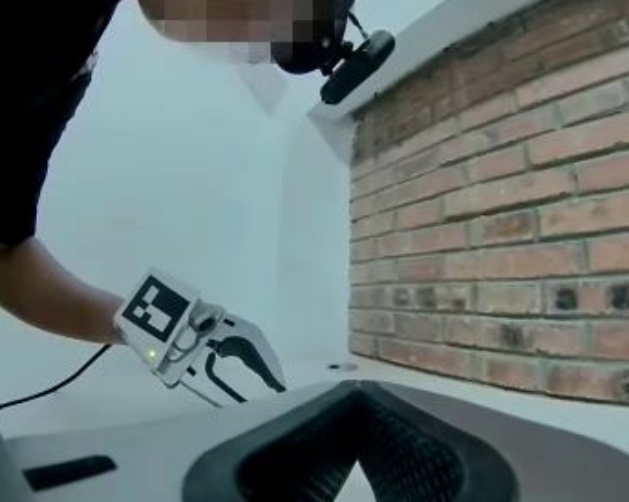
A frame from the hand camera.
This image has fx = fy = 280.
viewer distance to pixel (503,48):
38.8 centimeters
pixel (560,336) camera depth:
29.0 centimeters
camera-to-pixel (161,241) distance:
62.7 centimeters
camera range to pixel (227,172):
70.8 centimeters
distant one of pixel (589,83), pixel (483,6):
Pixel (483,6)
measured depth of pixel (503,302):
37.6 centimeters
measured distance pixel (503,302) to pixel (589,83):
39.0 centimeters
